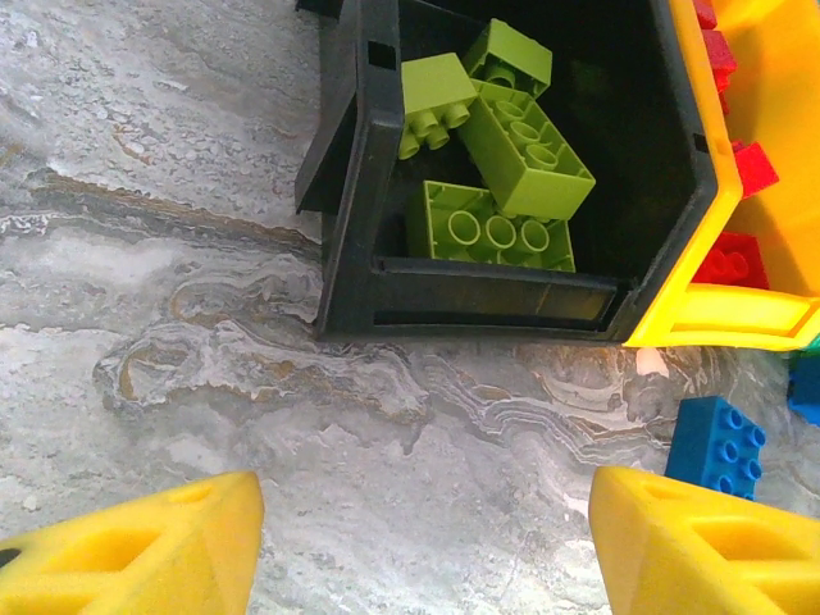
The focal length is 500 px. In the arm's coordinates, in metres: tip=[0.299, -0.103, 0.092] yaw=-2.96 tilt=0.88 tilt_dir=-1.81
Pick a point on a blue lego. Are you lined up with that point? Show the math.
Blue lego: pixel (715, 442)
Spot straight below the gripper: (315, 492)
Offset right in the picture ≈ 0.172 m
Offset up in the picture ≈ 0.019 m
Picture right, in the arm's axes = (cos(yaw), sin(yaw)) = (cos(-2.96), sin(-2.96)) = (-0.984, -0.181)
Picture up, in the arm's axes = (-sin(yaw), cos(yaw)) = (0.181, -0.984)
Move = offset right × picture right + offset up × picture up = 0.172 × (-0.984, -0.181) + 0.019 × (0.181, -0.984) = (-0.166, -0.050) m
New position = tip + move = (0.299, -0.103) + (-0.166, -0.050) = (0.133, -0.153) m
Distance to move = √((-0.166)² + (-0.050)²) = 0.173 m
Lined up (within 0.02 m)? 0.173 ≥ 0.02, so no
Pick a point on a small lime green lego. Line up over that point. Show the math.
Small lime green lego: pixel (440, 92)
Spot straight below the gripper: (315, 492)
Offset right in the picture ≈ 0.027 m
Offset up in the picture ≈ 0.135 m
Picture right, in the arm's axes = (cos(yaw), sin(yaw)) = (cos(-2.96), sin(-2.96)) = (-0.984, -0.181)
Picture up, in the arm's axes = (-sin(yaw), cos(yaw)) = (0.181, -0.984)
Move = offset right × picture right + offset up × picture up = 0.027 × (-0.984, -0.181) + 0.135 × (0.181, -0.984) = (-0.002, -0.138) m
New position = tip + move = (0.299, -0.103) + (-0.002, -0.138) = (0.297, -0.241) m
Distance to move = √((-0.002)² + (-0.138)²) = 0.138 m
Lined up to begin with (within 0.02 m)? 0.138 ≥ 0.02, so no
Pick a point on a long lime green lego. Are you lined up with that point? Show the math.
Long lime green lego: pixel (533, 173)
Spot straight below the gripper: (315, 492)
Offset right in the picture ≈ 0.056 m
Offset up in the picture ≈ 0.102 m
Picture right, in the arm's axes = (cos(yaw), sin(yaw)) = (cos(-2.96), sin(-2.96)) = (-0.984, -0.181)
Picture up, in the arm's axes = (-sin(yaw), cos(yaw)) = (0.181, -0.984)
Move = offset right × picture right + offset up × picture up = 0.056 × (-0.984, -0.181) + 0.102 × (0.181, -0.984) = (-0.037, -0.111) m
New position = tip + move = (0.299, -0.103) + (-0.037, -0.111) = (0.262, -0.214) m
Distance to move = √((-0.037)² + (-0.111)²) = 0.117 m
Lined up (within 0.02 m)? 0.117 ≥ 0.02, so no
